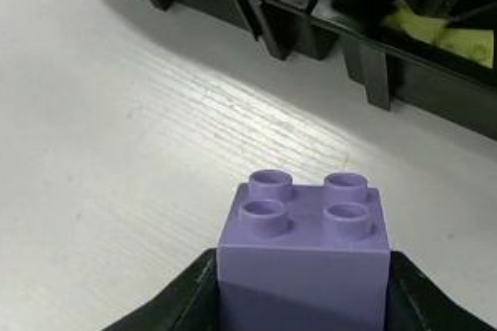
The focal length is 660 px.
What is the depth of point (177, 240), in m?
0.37
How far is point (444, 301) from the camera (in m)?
0.11
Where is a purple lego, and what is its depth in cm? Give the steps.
Pixel: (301, 248)
Endpoints: (218, 250), (389, 258)
Span in the image = √((389 − 218)² + (258 − 250)²) = 171 px
Actual span ≈ 3.1 cm
Distance = focal length × actual span / span in the image = 660 × 3.1 / 171 = 12.0 cm
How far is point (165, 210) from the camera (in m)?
0.38
